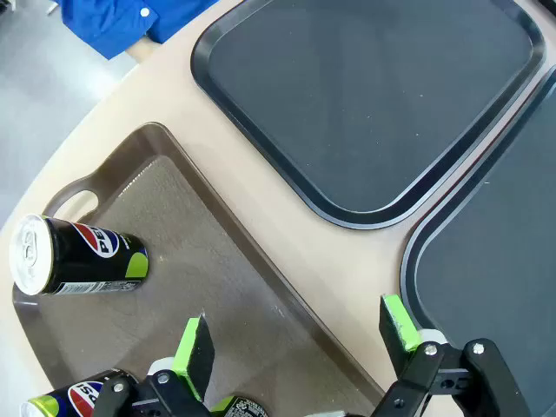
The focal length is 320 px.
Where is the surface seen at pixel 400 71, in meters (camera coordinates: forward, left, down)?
(0.246, -0.109, -0.125)

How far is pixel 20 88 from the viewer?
51.03 inches

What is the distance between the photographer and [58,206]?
26.0cm

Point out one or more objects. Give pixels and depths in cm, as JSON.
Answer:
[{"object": "brown tray", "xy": [174, 226], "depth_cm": 26.1}, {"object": "black Pepsi can", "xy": [80, 256], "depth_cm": 17.3}]

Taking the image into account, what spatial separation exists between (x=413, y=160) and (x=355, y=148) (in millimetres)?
48

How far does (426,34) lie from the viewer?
0.247 meters

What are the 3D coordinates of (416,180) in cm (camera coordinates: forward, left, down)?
(23.3, -11.0, -2.6)

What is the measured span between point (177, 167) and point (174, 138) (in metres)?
0.026

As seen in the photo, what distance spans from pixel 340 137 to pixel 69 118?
4.647 ft

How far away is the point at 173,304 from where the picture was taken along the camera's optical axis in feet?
0.826

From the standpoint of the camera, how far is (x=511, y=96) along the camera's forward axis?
0.225 m

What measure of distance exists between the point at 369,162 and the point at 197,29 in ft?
0.744

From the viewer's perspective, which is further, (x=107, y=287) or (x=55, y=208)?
(x=55, y=208)

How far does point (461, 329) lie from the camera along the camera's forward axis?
0.690 feet

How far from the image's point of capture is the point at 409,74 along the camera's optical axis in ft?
0.803

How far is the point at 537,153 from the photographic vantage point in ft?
0.708

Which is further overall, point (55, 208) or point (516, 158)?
point (55, 208)

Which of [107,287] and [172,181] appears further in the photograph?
[172,181]
